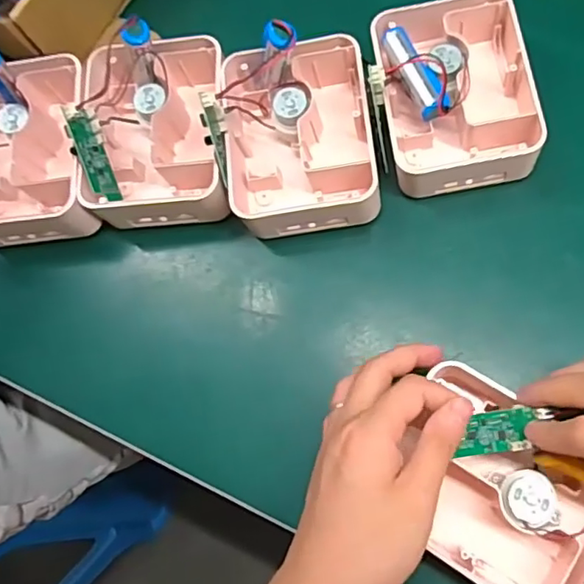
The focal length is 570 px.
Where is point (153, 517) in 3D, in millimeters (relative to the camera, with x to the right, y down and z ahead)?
(-235, 404, 1040)

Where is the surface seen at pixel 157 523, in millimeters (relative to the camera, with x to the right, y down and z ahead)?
(-230, 420, 1051)

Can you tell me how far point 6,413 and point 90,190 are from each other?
0.31 m

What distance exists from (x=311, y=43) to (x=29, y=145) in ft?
0.71

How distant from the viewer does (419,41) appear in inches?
15.62

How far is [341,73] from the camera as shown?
41.6 cm

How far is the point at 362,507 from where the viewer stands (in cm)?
26.7

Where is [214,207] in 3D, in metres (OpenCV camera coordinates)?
(-0.049, -0.057, 0.407)

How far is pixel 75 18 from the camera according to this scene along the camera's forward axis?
0.46m

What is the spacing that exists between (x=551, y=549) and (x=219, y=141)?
33.0 cm

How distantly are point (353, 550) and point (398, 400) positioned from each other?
0.253ft

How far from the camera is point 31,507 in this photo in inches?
24.02

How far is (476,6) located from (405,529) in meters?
0.35

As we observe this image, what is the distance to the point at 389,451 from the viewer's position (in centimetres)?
27.9

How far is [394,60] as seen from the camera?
39.2 cm

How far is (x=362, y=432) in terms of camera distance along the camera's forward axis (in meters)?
0.28

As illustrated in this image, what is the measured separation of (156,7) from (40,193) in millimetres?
181

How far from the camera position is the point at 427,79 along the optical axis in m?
0.38
